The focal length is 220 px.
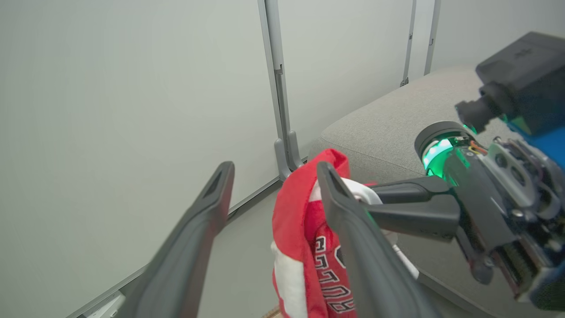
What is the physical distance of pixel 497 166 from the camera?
13.4 cm

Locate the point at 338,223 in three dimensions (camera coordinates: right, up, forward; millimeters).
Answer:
(20, -25, 74)

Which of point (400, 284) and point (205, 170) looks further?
point (205, 170)

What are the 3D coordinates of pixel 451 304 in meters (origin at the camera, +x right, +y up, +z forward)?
(0.389, -0.348, 0.467)

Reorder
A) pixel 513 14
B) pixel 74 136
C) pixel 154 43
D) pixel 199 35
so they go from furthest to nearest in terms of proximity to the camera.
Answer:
pixel 513 14 → pixel 199 35 → pixel 154 43 → pixel 74 136

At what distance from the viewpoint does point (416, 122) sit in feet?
1.69

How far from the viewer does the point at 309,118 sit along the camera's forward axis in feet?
3.04

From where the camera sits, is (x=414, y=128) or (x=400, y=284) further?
(x=414, y=128)

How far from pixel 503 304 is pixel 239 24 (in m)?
0.83

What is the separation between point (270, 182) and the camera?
87.2 centimetres

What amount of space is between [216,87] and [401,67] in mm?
1276

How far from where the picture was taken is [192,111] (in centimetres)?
58.3

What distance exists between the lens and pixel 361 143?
517mm

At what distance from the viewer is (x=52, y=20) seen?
0.36 m

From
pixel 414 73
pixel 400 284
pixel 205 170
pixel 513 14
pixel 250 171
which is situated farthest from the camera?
pixel 414 73

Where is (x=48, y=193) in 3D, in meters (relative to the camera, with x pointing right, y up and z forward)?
(-0.479, -0.086, 0.427)

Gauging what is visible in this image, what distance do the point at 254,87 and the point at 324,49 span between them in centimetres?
36.8

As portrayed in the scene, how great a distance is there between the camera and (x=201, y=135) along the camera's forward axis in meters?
0.62

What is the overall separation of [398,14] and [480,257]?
1443 mm

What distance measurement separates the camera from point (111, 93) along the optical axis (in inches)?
17.95

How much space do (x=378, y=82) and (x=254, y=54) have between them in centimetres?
87.7

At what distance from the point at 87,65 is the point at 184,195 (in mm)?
387

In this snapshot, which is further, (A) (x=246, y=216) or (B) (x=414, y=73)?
(B) (x=414, y=73)
